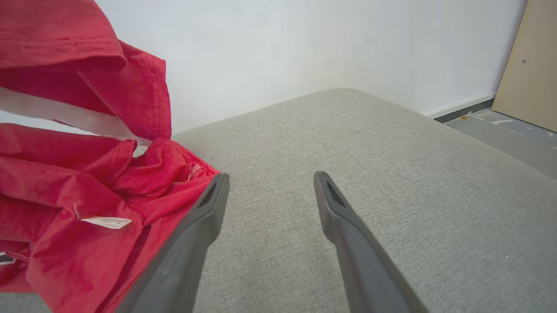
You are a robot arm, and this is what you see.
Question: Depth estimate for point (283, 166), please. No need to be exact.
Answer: approximately 10 in

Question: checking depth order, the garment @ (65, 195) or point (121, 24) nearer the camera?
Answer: the garment @ (65, 195)

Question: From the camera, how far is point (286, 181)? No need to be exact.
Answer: approximately 9 in

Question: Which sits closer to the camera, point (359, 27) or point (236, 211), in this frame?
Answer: point (236, 211)

